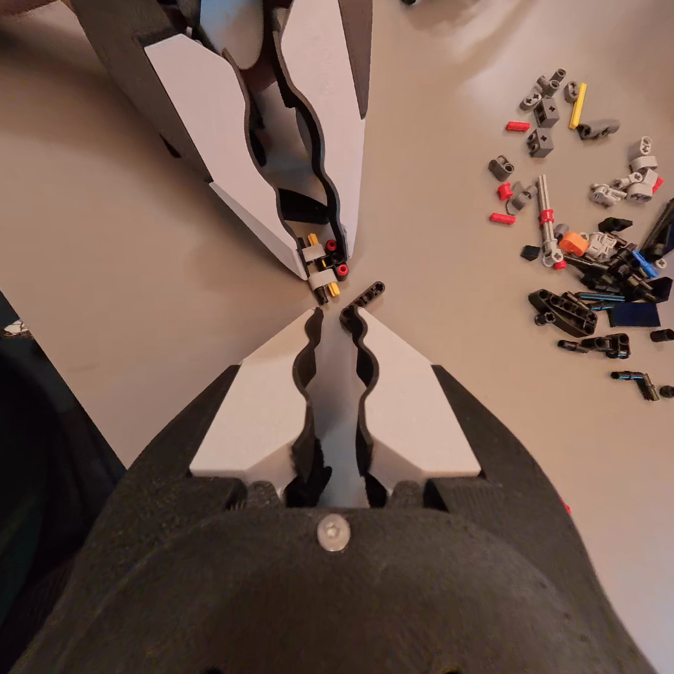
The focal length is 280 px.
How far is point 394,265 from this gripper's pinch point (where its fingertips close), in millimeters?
49

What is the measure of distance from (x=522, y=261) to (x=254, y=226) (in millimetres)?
164

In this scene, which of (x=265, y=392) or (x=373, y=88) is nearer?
(x=265, y=392)

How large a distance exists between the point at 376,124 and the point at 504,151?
0.090m

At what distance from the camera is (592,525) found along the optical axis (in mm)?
154

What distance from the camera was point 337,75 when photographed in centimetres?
11.0

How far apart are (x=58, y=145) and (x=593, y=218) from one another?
13.31 inches

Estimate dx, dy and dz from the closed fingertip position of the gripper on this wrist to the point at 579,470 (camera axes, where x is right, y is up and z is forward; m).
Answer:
(0.136, -0.090, 0.007)

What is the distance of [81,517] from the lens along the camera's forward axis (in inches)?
8.04

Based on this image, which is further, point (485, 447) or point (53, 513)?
point (53, 513)

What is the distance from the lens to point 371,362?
0.321 ft

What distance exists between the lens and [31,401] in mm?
188

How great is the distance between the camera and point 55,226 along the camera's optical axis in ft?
0.512

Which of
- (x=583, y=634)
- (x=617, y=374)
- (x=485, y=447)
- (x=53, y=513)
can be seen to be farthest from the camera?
(x=53, y=513)

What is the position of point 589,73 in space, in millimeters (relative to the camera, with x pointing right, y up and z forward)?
(192, 200, 215)

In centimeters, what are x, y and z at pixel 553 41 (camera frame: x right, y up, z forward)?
(16.6, 22.7, 21.8)

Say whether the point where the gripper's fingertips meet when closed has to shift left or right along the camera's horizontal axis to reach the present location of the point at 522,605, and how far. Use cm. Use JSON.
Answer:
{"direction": "right", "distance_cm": 2.7}

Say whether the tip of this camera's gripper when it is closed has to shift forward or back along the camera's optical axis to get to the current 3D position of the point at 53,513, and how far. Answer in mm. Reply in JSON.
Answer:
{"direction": "forward", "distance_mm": 35}

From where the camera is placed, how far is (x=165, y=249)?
0.160 meters

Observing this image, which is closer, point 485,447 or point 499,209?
point 485,447

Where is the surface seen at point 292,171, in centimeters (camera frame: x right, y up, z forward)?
(-2.8, 10.3, 17.7)

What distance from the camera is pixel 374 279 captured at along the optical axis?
0.169 m

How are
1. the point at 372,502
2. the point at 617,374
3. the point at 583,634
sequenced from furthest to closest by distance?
the point at 617,374 > the point at 372,502 > the point at 583,634

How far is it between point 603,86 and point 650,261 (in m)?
0.143

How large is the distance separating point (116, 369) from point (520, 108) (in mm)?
310

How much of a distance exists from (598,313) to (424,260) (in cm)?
11.6

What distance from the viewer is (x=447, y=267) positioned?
6.89 inches
